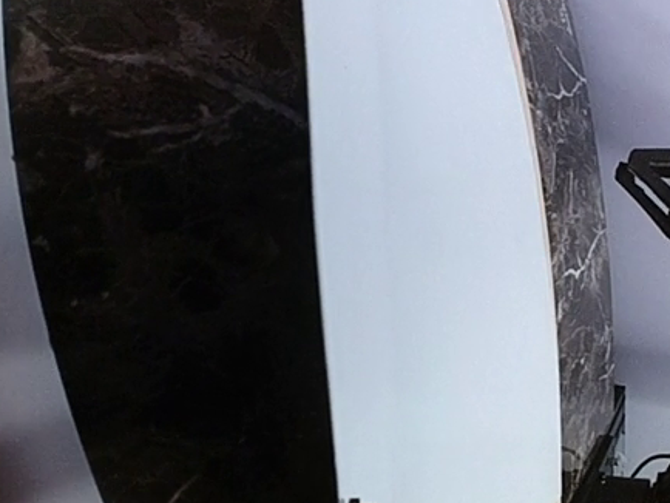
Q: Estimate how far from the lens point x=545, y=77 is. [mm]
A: 414 mm
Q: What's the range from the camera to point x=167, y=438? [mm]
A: 134 mm
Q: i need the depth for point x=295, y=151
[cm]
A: 17.8 cm
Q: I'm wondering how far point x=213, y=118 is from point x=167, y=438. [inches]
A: 3.7 in
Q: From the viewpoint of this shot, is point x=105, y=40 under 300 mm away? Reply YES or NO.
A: YES
